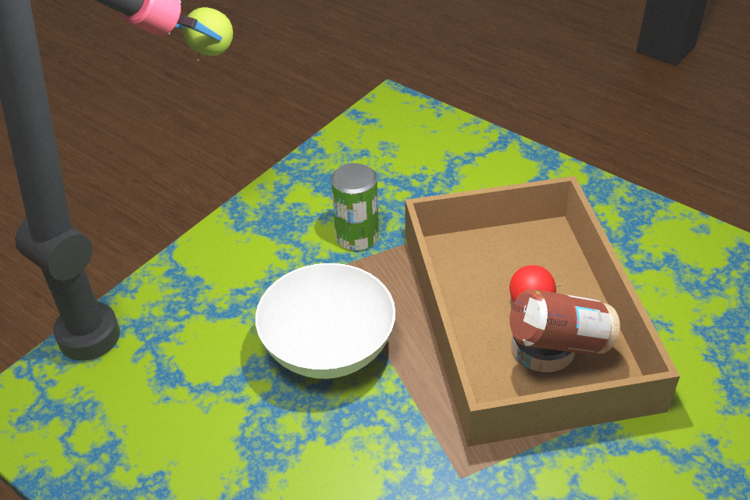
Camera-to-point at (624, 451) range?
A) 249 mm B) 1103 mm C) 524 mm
B
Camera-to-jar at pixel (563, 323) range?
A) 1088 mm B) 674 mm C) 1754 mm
A
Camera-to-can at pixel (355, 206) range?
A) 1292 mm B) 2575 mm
A
